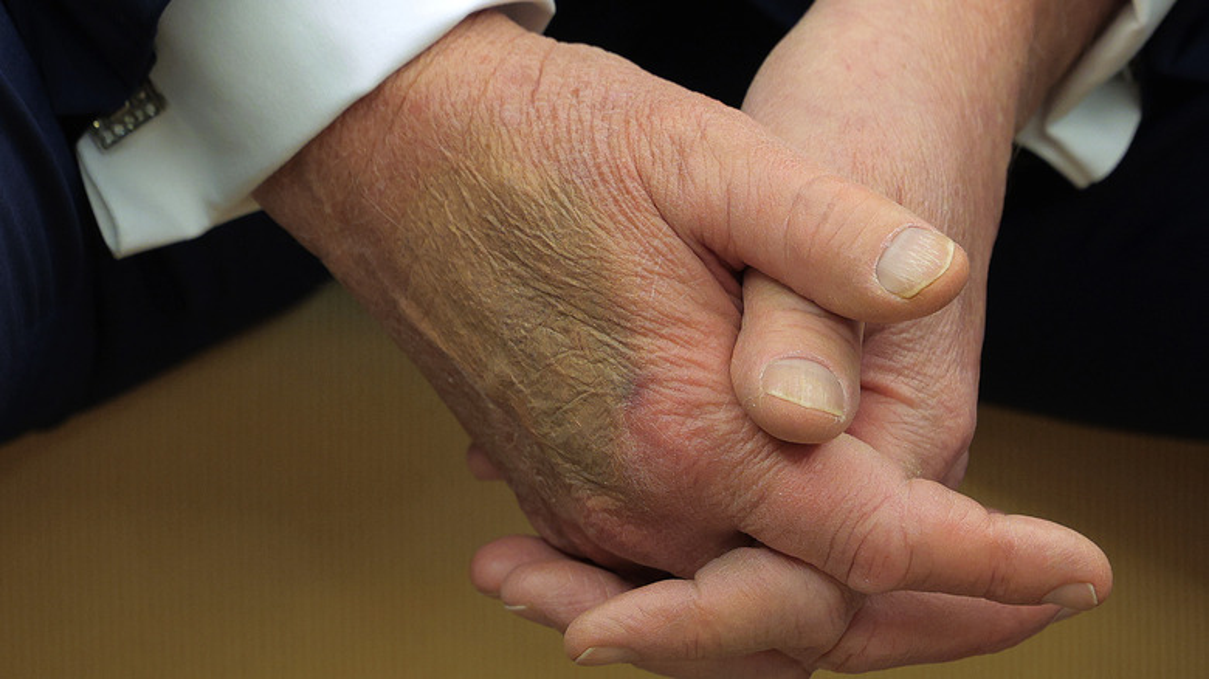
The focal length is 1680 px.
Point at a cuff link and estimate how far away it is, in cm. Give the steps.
Position in the image: (127, 117)
Endpoints: (93, 141), (158, 93)
Size in pixels = √((158 − 93)² + (141 − 93)²) = 81 px
Real size ≈ 1.8 cm
Distance = focal length × real size ÷ size in pixels = 1680 × 1.8 ÷ 81 = 37.3 cm
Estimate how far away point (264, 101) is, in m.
0.36
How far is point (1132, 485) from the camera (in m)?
0.49
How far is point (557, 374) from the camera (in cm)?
34.1
